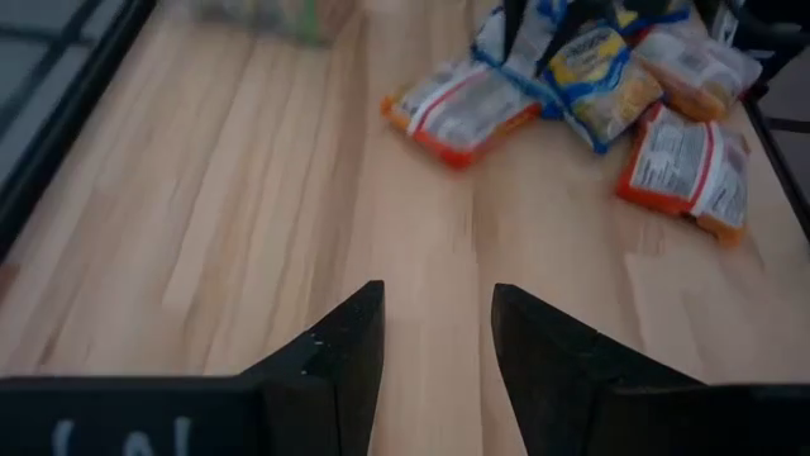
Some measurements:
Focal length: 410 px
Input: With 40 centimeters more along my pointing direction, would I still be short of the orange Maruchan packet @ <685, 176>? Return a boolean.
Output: false
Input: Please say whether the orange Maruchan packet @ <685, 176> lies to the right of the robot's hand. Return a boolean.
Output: true
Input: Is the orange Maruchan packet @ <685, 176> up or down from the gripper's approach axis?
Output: down
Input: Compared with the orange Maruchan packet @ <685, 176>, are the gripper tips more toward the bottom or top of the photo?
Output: bottom
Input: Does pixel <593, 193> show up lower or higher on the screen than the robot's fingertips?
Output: higher
